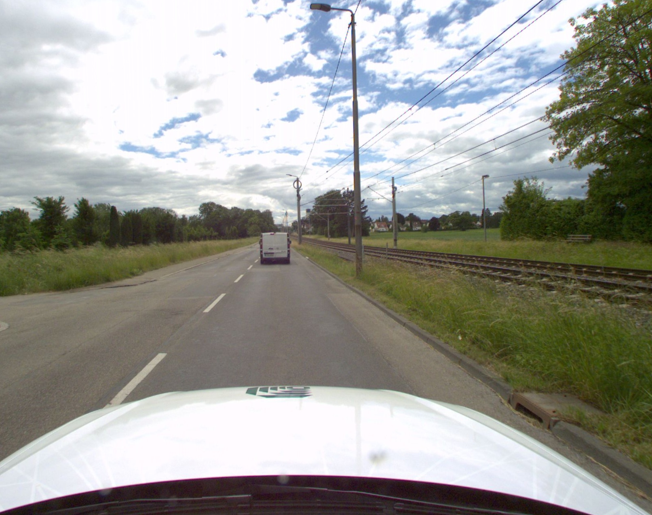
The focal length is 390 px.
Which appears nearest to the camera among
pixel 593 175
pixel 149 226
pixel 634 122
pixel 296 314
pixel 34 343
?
pixel 34 343

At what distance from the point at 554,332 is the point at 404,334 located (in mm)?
2429

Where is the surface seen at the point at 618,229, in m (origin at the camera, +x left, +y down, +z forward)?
(-19.19, -1.94, 29.16)

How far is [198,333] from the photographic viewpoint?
635 cm

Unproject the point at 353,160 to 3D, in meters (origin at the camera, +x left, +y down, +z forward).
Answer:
(-0.82, -3.18, 13.14)

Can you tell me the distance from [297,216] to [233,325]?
1586 inches

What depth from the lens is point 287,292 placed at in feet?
36.7

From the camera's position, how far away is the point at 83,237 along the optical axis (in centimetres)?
2812

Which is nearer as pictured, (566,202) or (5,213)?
(5,213)

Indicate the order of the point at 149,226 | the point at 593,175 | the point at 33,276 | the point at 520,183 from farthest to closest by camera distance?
the point at 149,226
the point at 520,183
the point at 593,175
the point at 33,276

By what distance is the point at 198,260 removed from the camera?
30.7m

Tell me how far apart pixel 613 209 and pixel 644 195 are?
5521 mm

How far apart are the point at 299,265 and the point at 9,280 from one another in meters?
13.9

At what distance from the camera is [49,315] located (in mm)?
8526

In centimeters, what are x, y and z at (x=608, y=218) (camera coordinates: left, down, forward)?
(-1900, -274, 2972)

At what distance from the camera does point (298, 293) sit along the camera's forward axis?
11.0 m

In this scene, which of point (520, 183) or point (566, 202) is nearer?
point (566, 202)

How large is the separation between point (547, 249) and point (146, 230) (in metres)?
36.4

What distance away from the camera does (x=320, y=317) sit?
25.4ft

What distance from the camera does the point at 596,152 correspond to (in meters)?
28.4

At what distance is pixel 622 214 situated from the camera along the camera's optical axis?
94.3 ft

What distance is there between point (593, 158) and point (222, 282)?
25227 millimetres

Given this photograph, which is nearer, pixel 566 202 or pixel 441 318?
pixel 441 318
